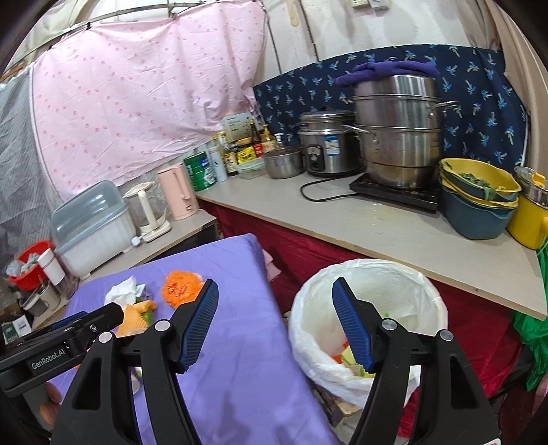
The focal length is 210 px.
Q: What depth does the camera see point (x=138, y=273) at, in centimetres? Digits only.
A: 53.3
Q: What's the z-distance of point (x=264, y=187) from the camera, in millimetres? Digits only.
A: 849
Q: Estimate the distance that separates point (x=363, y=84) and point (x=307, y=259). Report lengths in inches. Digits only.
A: 22.4
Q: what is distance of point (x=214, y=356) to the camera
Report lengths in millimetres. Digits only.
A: 298
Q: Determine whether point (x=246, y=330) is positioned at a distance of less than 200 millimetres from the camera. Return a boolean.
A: False
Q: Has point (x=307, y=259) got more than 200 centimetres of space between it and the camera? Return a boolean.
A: False
